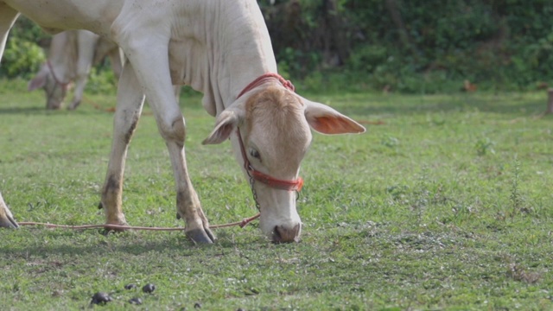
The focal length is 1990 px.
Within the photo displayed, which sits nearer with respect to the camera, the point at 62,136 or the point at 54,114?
the point at 62,136

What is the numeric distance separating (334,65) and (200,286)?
2777 centimetres

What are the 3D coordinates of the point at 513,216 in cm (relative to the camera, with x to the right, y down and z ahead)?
(145, 37, 1220)

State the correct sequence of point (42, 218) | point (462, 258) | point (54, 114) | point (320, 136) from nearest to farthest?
point (462, 258), point (42, 218), point (320, 136), point (54, 114)

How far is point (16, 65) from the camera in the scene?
3509 cm

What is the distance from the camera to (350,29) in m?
36.5

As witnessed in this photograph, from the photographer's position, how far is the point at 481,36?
36090mm

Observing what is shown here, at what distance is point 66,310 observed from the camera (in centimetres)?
828

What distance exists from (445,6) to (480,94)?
16.4 feet

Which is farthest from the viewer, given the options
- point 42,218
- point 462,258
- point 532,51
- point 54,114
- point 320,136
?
point 532,51

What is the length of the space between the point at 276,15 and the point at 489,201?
2292 cm

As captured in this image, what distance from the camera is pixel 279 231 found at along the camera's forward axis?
10545mm

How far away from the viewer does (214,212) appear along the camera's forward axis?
12.9m

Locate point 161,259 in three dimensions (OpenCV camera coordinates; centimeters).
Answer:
(-59, 53, 1011)

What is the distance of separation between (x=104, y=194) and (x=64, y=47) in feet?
55.4

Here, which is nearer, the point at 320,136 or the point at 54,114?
the point at 320,136

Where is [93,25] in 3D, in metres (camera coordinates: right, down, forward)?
(-1.11, -0.79, 12.13)

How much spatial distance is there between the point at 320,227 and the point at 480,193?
2315 mm

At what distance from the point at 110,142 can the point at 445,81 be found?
43.3ft

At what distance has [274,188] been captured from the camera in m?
10.5

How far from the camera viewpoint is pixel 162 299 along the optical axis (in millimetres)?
8564

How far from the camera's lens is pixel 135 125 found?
12326 mm

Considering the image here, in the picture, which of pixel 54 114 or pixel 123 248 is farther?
pixel 54 114
